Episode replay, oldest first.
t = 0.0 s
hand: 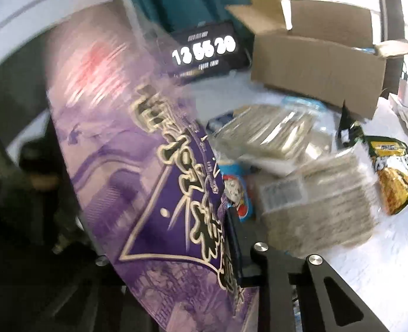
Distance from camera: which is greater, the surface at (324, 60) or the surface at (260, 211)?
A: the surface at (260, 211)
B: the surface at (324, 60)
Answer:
B
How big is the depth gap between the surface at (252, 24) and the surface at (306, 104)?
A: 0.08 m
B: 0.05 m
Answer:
A
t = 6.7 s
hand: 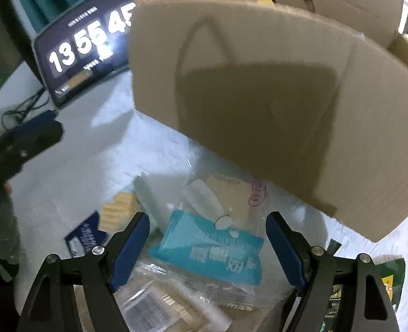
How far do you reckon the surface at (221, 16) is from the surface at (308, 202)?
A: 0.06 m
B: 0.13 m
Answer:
B
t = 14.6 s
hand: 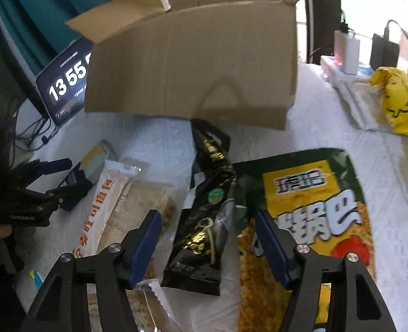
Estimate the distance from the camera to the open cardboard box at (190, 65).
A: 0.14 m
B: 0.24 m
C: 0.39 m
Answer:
A
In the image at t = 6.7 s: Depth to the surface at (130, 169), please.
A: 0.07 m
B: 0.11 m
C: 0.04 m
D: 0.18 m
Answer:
D
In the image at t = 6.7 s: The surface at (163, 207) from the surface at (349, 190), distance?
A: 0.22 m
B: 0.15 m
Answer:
B
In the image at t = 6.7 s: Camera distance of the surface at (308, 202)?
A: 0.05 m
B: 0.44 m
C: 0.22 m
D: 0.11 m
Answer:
D
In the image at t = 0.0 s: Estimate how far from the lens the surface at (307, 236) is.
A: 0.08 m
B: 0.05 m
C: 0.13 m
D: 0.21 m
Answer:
C
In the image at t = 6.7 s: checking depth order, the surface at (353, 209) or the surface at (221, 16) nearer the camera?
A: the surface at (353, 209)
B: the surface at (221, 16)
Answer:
B
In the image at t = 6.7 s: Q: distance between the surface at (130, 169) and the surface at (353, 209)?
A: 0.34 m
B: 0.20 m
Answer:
B
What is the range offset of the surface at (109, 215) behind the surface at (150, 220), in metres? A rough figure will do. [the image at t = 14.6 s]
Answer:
0.04 m.
